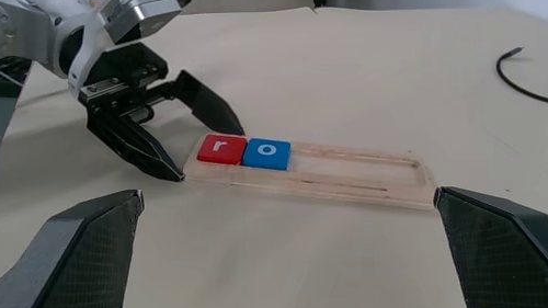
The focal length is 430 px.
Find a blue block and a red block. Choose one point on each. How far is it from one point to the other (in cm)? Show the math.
Blue block: at (265, 152), depth ≈ 32.8 cm
Red block: at (218, 149), depth ≈ 33.0 cm
Offset in the image plane ≈ 3.6 cm
Depth offset = 33.0 − 32.8 = 0.2 cm
Straight-line distance = √(offset in the image plane² + depth offset²) = √(3.6² + 0.2²) = 3.6 cm
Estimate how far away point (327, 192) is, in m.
0.307
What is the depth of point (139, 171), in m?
0.317
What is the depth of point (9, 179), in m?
0.312
